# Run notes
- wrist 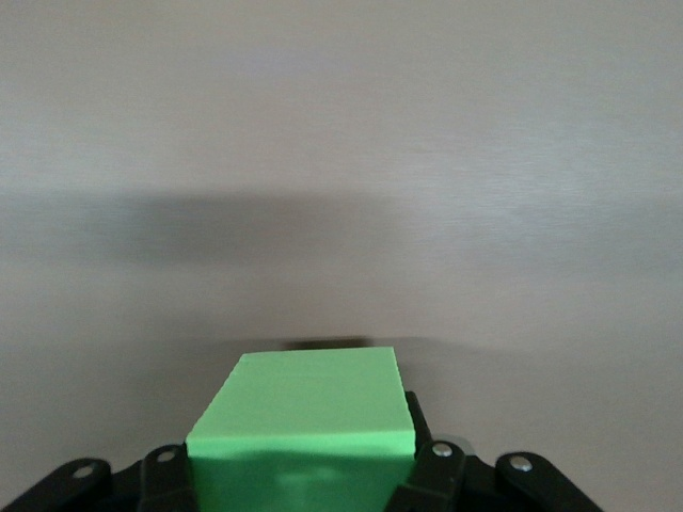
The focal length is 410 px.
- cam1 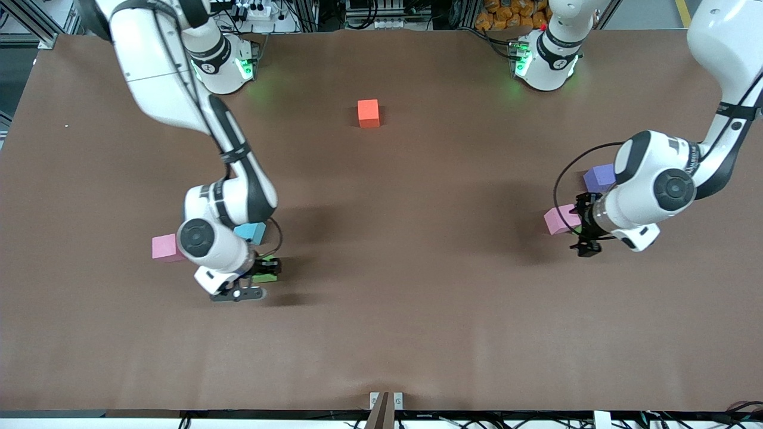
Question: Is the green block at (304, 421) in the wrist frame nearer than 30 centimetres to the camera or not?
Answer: yep

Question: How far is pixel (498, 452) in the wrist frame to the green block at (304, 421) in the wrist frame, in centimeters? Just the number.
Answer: 12.1

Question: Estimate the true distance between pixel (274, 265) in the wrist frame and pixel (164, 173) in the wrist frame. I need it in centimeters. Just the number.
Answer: 6.2

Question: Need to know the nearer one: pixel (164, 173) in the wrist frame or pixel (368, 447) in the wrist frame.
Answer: pixel (368, 447) in the wrist frame

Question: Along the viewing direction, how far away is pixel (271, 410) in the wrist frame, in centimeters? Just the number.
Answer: 11.9

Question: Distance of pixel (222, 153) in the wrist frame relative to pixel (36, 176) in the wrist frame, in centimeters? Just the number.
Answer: 8.4

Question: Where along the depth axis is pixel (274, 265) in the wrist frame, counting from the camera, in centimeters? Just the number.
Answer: 18.2

